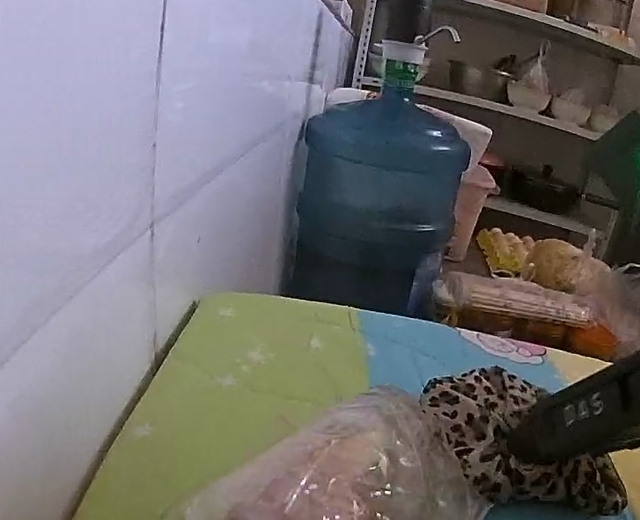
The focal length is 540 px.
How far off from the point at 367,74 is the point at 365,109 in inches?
40.44

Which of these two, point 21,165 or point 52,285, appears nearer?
point 21,165

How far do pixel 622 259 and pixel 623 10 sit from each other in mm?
1052

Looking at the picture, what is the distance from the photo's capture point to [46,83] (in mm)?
156

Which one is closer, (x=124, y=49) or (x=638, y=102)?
(x=124, y=49)

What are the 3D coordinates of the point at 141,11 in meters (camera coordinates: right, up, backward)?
(-0.077, 0.116, -0.215)

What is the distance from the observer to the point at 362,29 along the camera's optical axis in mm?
1667

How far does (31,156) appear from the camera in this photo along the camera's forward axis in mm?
156

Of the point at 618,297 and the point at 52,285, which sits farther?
the point at 618,297

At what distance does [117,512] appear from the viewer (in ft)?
0.604

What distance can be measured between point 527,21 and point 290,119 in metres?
1.400

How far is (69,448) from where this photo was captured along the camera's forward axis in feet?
0.637

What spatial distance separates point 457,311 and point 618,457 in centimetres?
66.7

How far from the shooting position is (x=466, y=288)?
2.971ft

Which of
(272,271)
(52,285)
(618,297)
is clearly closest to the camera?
(52,285)

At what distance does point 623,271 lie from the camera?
3.322 feet

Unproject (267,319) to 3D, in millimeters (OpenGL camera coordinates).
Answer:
(-33, -37, -338)

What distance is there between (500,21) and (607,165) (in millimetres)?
1963

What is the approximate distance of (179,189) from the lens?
12.42 inches

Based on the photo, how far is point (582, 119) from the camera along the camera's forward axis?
171.5cm

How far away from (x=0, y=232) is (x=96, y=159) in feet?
0.221

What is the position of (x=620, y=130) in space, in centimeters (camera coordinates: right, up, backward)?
(9.6, 5.0, -15.8)

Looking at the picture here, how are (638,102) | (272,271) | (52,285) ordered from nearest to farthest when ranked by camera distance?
(52,285), (272,271), (638,102)
